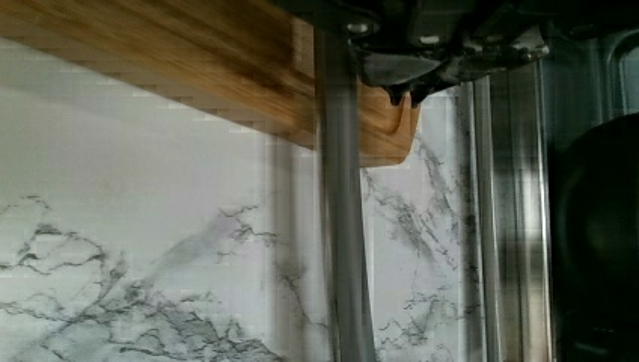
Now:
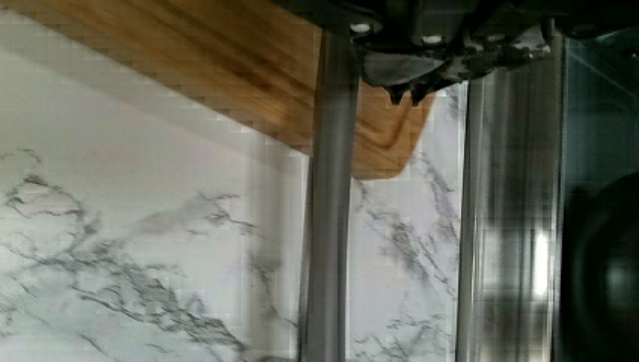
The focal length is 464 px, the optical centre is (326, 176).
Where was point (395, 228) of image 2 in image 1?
[400, 210]
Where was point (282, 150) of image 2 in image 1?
[292, 150]
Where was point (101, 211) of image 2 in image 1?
[125, 251]
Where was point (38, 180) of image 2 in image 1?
[51, 229]
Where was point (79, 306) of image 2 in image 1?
[119, 360]
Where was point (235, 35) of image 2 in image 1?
[241, 33]
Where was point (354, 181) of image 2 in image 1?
[362, 172]
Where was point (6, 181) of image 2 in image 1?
[15, 238]
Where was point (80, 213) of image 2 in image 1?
[103, 257]
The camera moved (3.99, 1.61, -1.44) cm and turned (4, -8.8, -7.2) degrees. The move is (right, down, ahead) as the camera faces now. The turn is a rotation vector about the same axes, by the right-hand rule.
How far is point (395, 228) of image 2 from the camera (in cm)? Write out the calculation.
Same point in image 1: (400, 210)
Lens distortion: small
With the camera's turn undone = (400, 210) rotated by (-4, 8.8, 7.2) degrees = (469, 259)
Parallax in x = 469 - 395 = 74 px
Pixels from centre = 469 - 326 = 143 px
Depth = (focal length × move right - pixels from centre × move ahead) / parallax = (464 × 3.99 - 143 × (-1.44)) / 74 = (1851.36 - (-205.92)) / 74 = 2057.28 / 74 = 27.8 cm
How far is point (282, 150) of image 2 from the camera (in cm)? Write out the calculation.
Same point in image 1: (292, 150)
Lens distortion: small
With the camera's turn undone = (292, 150) rotated by (-4, 8.8, 7.2) degrees = (365, 183)
Parallax in x = 365 - 282 = 83 px
Pixels from centre = 365 - 326 = 39 px
Depth = (focal length × move right - pixels from centre × move ahead) / parallax = (464 × 3.99 - 39 × (-1.44)) / 83 = (1851.36 - (-56.16)) / 83 = 1907.52 / 83 = 23.0 cm
